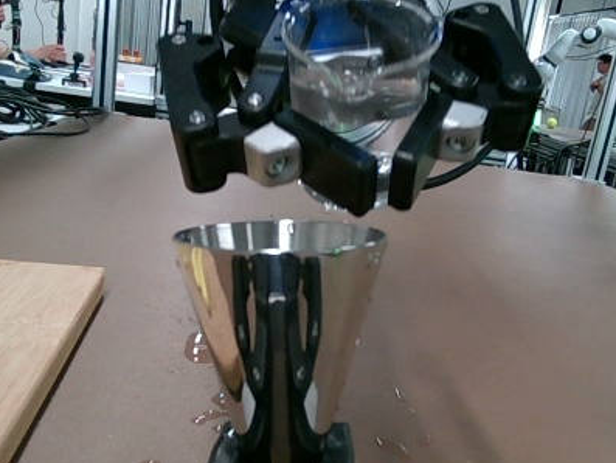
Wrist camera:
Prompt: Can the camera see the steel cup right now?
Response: Yes

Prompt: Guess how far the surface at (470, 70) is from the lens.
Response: 23 cm

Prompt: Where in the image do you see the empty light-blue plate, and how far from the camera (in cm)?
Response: I can't see the empty light-blue plate here.

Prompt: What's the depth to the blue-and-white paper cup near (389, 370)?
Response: I can't tell, because I don't see any blue-and-white paper cup.

